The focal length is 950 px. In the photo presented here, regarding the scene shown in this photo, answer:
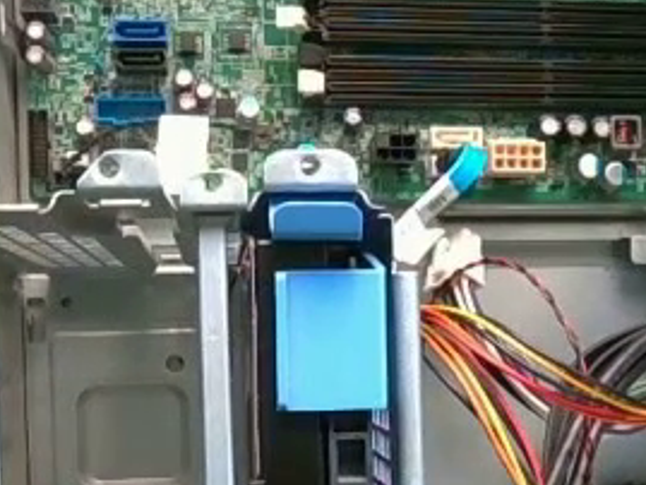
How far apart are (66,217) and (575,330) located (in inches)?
8.21

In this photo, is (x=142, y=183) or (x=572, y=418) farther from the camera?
(x=572, y=418)

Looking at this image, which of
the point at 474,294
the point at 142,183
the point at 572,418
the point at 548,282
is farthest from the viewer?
the point at 548,282

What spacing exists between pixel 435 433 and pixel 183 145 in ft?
0.461

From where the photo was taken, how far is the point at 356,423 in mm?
179

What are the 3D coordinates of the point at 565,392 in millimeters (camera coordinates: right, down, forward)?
(67, 42, 259)

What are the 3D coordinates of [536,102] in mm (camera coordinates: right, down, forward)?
(72, -46, 325)

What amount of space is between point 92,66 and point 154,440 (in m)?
0.124

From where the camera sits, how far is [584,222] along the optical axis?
0.339m

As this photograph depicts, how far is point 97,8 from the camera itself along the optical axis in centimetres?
31.9

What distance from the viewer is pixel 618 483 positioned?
1.101 feet

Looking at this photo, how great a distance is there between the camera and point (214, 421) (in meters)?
0.175

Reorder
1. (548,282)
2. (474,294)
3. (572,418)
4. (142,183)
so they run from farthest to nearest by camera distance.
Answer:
(548,282)
(474,294)
(572,418)
(142,183)

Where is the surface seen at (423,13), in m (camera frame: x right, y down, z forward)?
(0.034, -0.075, 0.325)

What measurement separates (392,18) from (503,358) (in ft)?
0.406

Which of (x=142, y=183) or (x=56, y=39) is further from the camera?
(x=56, y=39)

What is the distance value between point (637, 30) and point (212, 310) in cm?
21.8

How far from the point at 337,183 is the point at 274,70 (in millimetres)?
154

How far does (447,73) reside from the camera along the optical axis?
32.3cm

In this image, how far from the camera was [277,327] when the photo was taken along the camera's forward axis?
178 millimetres

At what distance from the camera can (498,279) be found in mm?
337

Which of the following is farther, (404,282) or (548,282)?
(548,282)

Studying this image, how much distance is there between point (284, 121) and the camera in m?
0.321
